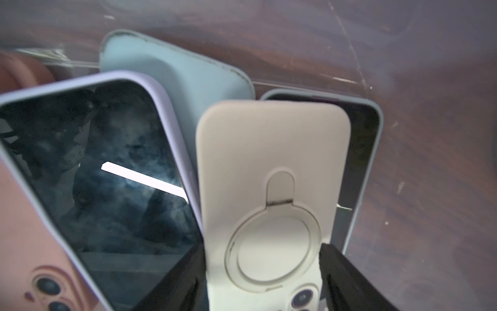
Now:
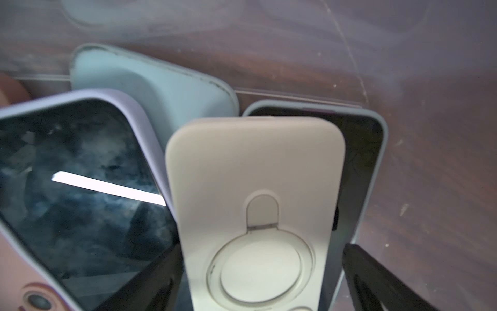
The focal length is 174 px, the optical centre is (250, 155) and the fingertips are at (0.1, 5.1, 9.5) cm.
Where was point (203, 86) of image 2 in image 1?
[225, 74]
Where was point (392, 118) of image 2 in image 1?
[386, 106]
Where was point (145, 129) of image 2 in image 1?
[168, 112]
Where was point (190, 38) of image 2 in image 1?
[214, 30]
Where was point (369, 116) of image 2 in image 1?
[367, 104]
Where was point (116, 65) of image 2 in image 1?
[145, 52]
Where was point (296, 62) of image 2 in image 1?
[304, 56]
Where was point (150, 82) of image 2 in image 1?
[175, 69]
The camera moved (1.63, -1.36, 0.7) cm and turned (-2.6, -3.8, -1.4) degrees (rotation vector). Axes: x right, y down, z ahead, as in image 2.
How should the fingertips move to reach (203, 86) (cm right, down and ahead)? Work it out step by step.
In image 1: (225, 74)
Lens distortion: small
With the camera's turn undone = (225, 74) rotated by (2.6, 3.8, 1.4) degrees = (238, 64)
Disparity in x = 238 - 203 = 35 px
Pixels from centre = 238 - 250 = -12 px
Depth = (focal length × move right - pixels from centre × move ahead) / disparity = (174 × 1.63 - (-12) × 0.7) / 35 = (283.62 - (-8.4)) / 35 = 292.02 / 35 = 8.3 cm
Right of the camera ≈ -2.3 cm
Down from the camera ≈ -3.1 cm
From the fingertips = (right, down, depth) - fingertips = (-2.3, -3.1, 8.3) - (0.1, 5.1, 9.5) = (-2.4, -8.2, -1.2) cm
Between the fingers? no
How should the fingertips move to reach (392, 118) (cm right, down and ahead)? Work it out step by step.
In image 1: (386, 106)
Lens distortion: small
With the camera's turn undone = (386, 106) rotated by (2.6, 3.8, 1.4) degrees = (409, 98)
Disparity in y = 98 - 118 = -20 px
Pixels from centre = 98 - 155 = -57 px
Depth = (focal length × move down - pixels from centre × move ahead) / disparity = (174 × (-1.36) - (-57) × 0.7) / (-20) = (-236.64 - (-39.9)) / (-20) = -196.74 / (-20) = 9.8 cm
Right of the camera ≈ 8.0 cm
Down from the camera ≈ -1.9 cm
From the fingertips = (right, down, depth) - fingertips = (8.0, -1.9, 9.8) - (0.1, 5.1, 9.5) = (7.9, -7.0, 0.3) cm
Between the fingers? no
